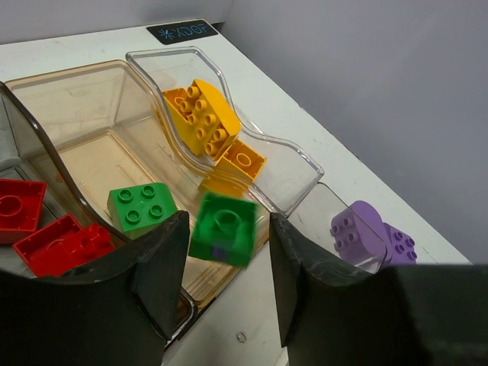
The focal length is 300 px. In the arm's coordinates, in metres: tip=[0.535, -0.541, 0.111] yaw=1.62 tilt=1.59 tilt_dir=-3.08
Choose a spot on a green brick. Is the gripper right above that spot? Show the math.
Green brick: at (223, 227)
Spot straight below the gripper: (227, 219)
Gap right in the image ≈ -0.002 m
Gap up in the image ≈ -0.006 m
Image right, in the arm's axes = (cos(yaw), sin(yaw)) = (cos(1.62), sin(1.62)) = (-0.049, 0.999)
Image up, in the arm's axes = (-sin(yaw), cos(yaw)) = (-0.999, -0.049)
Move = gap right × image right + gap up × image up = -0.002 × (-0.049, 0.999) + (-0.006) × (-0.999, -0.049) = (0.006, -0.002) m
New position = tip + move = (0.535, -0.541) + (0.006, -0.002) = (0.541, -0.543) m
Length of the move = √(0.006² + (-0.002)²) = 0.006 m
Lined up (within 0.02 m)? 0.006 < 0.02, so yes
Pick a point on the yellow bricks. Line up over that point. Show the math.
Yellow bricks: at (202, 114)
Spot straight below the gripper: (227, 219)
Gap right in the image ≈ -0.012 m
Gap up in the image ≈ 0.119 m
Image right, in the arm's axes = (cos(yaw), sin(yaw)) = (cos(1.62), sin(1.62)) = (-0.049, 0.999)
Image up, in the arm's axes = (-sin(yaw), cos(yaw)) = (-0.999, -0.049)
Move = gap right × image right + gap up × image up = -0.012 × (-0.049, 0.999) + 0.119 × (-0.999, -0.049) = (-0.118, -0.018) m
New position = tip + move = (0.535, -0.541) + (-0.118, -0.018) = (0.417, -0.559) m
Length of the move = √((-0.118)² + (-0.018)²) = 0.119 m
Lined up before moving (within 0.02 m)? 0.119 ≥ 0.02, so no
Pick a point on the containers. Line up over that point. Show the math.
Containers: at (91, 77)
Spot straight below the gripper: (227, 219)
Gap right in the image ≈ -0.093 m
Gap up in the image ≈ 0.101 m
Image right, in the arm's axes = (cos(yaw), sin(yaw)) = (cos(1.62), sin(1.62)) = (-0.049, 0.999)
Image up, in the arm's axes = (-sin(yaw), cos(yaw)) = (-0.999, -0.049)
Move = gap right × image right + gap up × image up = -0.093 × (-0.049, 0.999) + 0.101 × (-0.999, -0.049) = (-0.096, -0.098) m
New position = tip + move = (0.535, -0.541) + (-0.096, -0.098) = (0.439, -0.639) m
Length of the move = √((-0.096)² + (-0.098)²) = 0.137 m
Lined up before moving (within 0.02 m)? 0.137 ≥ 0.02, so no
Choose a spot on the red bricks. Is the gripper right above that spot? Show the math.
Red bricks: at (46, 236)
Spot straight below the gripper: (227, 219)
Gap right in the image ≈ -0.083 m
Gap up in the image ≈ 0.001 m
Image right, in the arm's axes = (cos(yaw), sin(yaw)) = (cos(1.62), sin(1.62)) = (-0.049, 0.999)
Image up, in the arm's axes = (-sin(yaw), cos(yaw)) = (-0.999, -0.049)
Move = gap right × image right + gap up × image up = -0.083 × (-0.049, 0.999) + 0.001 × (-0.999, -0.049) = (0.003, -0.083) m
New position = tip + move = (0.535, -0.541) + (0.003, -0.083) = (0.538, -0.624) m
Length of the move = √(0.003² + (-0.083)²) = 0.083 m
Lined up (within 0.02 m)? 0.083 ≥ 0.02, so no
